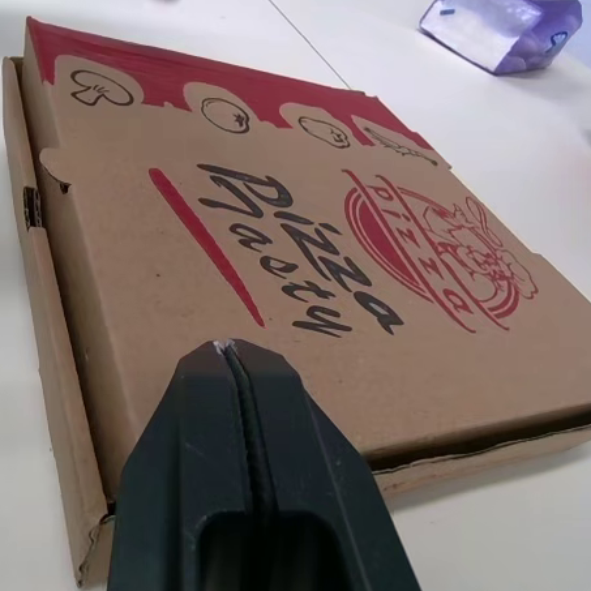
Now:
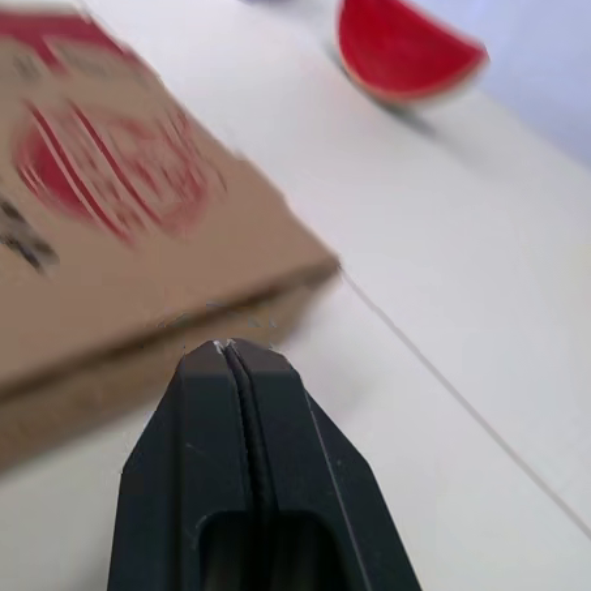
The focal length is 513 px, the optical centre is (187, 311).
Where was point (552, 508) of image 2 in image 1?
out of view
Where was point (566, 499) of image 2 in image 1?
out of view
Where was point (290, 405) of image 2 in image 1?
on the gripper
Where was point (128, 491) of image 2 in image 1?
on the gripper
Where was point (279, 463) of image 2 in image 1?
on the gripper
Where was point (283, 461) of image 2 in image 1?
on the gripper
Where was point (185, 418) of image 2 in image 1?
on the gripper
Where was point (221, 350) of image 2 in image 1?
on the gripper
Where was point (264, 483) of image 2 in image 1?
on the gripper
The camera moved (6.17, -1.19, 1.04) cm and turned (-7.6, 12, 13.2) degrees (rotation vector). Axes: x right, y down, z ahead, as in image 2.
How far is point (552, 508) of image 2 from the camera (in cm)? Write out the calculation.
Same point in image 1: out of view, so can't triangulate
Depth ≈ 18.5 cm
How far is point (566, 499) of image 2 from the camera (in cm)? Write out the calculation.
Same point in image 1: out of view, so can't triangulate
Depth ≈ 18.8 cm
